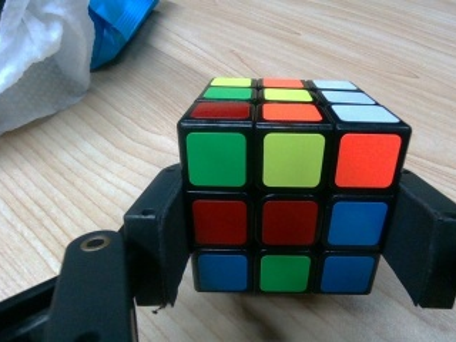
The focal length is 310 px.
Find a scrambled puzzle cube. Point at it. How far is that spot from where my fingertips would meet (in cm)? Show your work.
Where the fingertips would meet: at (275, 194), depth ≈ 11.2 cm
Scrambled puzzle cube: at (292, 190), depth ≈ 8.0 cm
Ahead = object depth - fingertip depth = 8.0 - 11.2 = -3.2 cm
Right of the fingertips ≈ 0.2 cm
Down from the fingertips ≈ -0.3 cm
Straight-line distance = √(ahead² + right² + down²) = √((-3.2)² + 0.2² + (-0.3)²) = 3.2 cm
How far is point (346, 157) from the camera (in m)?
0.075
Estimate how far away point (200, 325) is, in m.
0.109
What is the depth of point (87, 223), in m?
0.135
